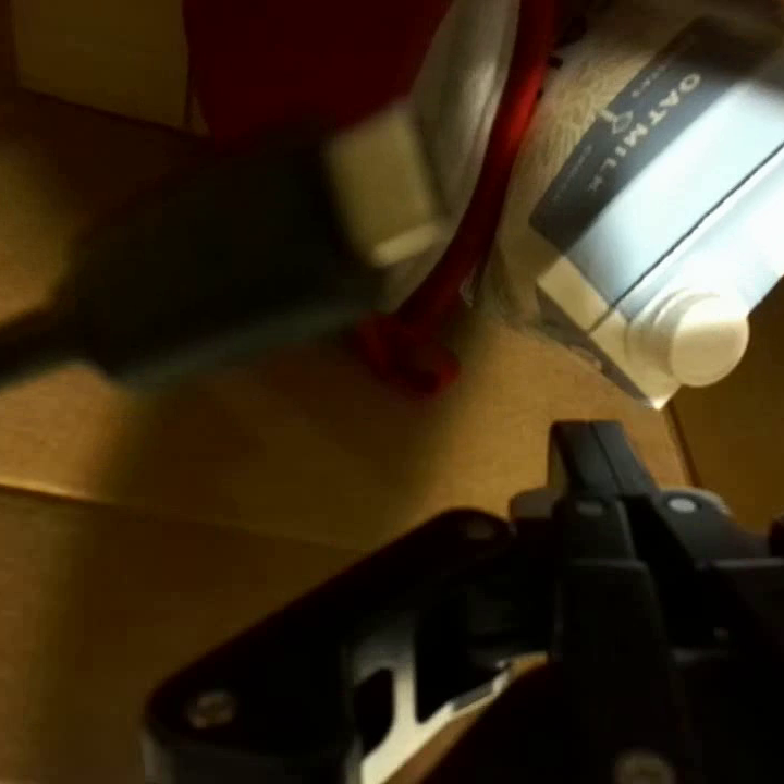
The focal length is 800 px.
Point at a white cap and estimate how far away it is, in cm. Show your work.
Pixel: (689, 335)
Endpoints: (654, 306), (738, 361)
Size in pixels = sqrt((738 - 654)^2 + (361 - 306)^2) = 100 px
Physical size: about 2.7 cm
Depth = focal length * physical size / size in pixels = 800 * 2.7 / 100 = 21.6 cm
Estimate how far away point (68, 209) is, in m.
0.314
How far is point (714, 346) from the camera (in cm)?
21.3
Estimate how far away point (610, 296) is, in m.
0.214
